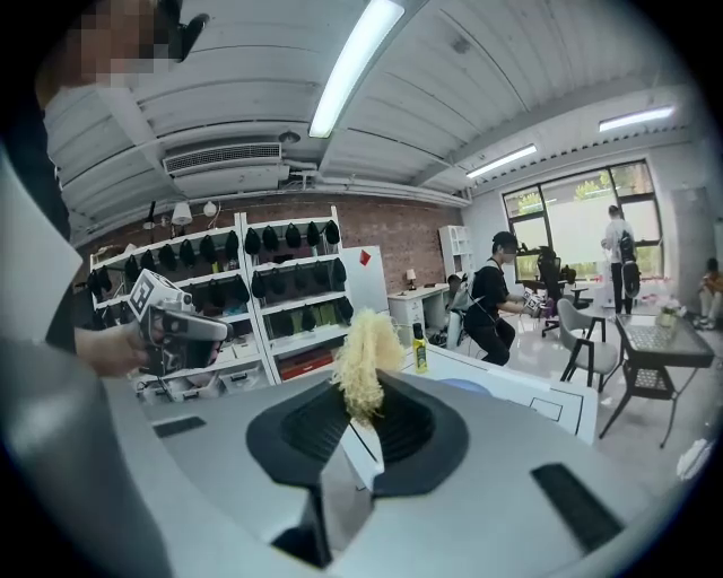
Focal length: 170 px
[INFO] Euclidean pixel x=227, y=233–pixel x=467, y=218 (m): 5.03
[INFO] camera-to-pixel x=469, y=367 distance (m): 0.57
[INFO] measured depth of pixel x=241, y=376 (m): 1.41
